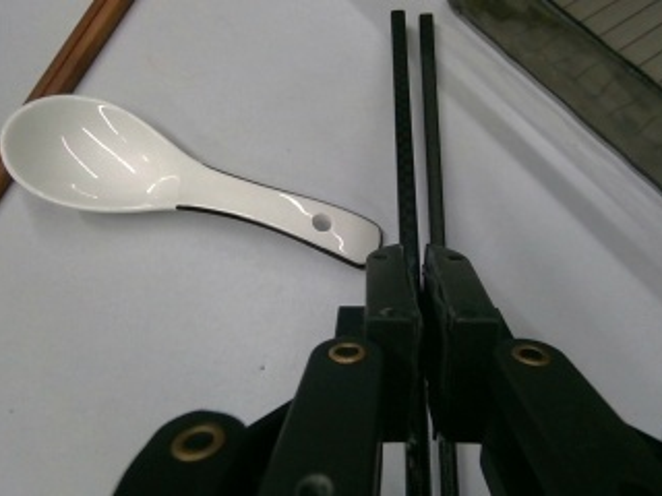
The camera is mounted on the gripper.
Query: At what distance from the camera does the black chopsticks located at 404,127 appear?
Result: approximately 16.5 centimeters
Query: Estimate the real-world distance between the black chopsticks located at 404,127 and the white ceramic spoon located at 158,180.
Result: approximately 8.9 centimeters
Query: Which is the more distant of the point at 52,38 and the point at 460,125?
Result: the point at 52,38
